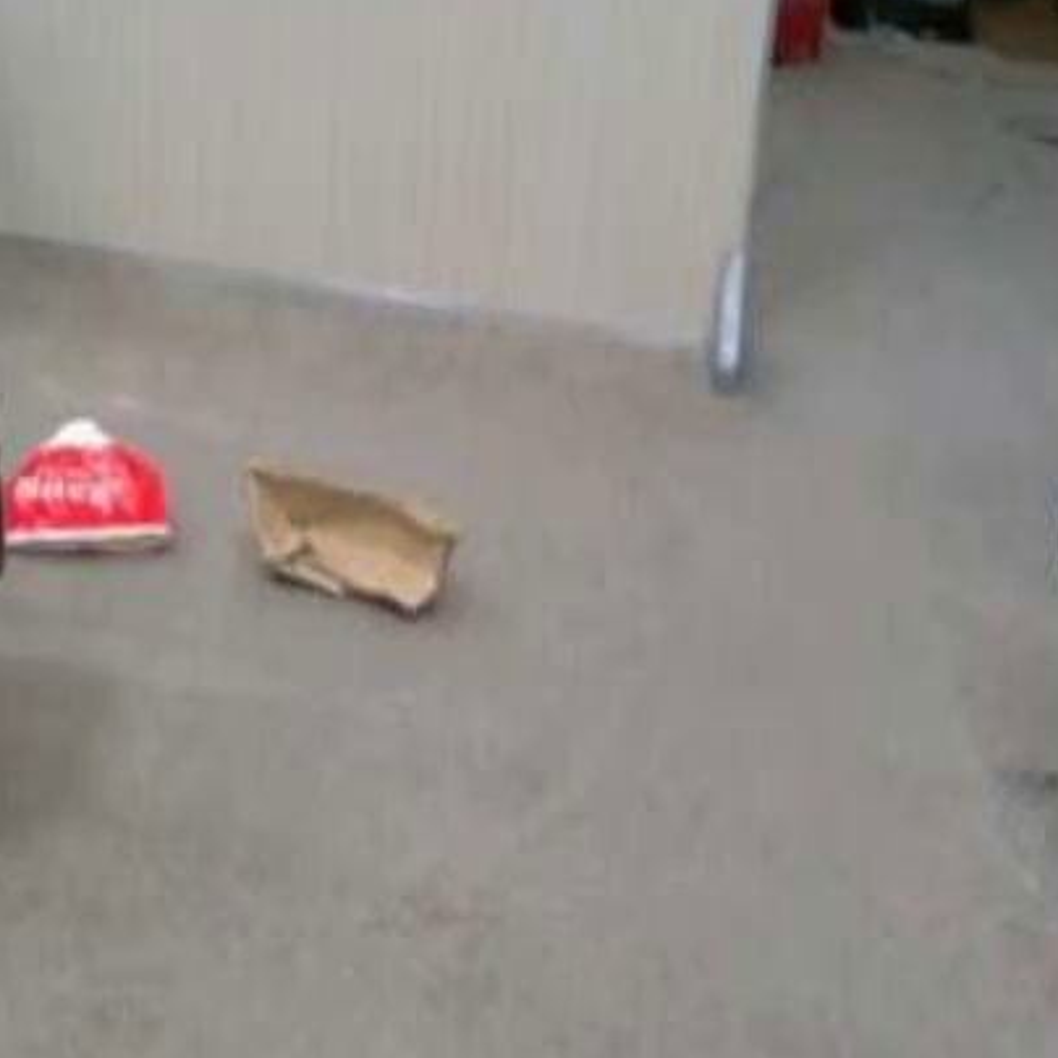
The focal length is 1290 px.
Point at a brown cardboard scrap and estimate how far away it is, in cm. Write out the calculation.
Location: (352, 543)
Edge pixels: (252, 517), (447, 567)
Span in pixels = √((447 − 252)² + (567 − 517)²) = 201 px
True span ≈ 18.5 cm
Depth = focal length × true span / span in pixels = 1290 × 18.5 / 201 = 118.7 cm
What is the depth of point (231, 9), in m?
1.71
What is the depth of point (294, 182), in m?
1.77
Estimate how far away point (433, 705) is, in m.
1.05
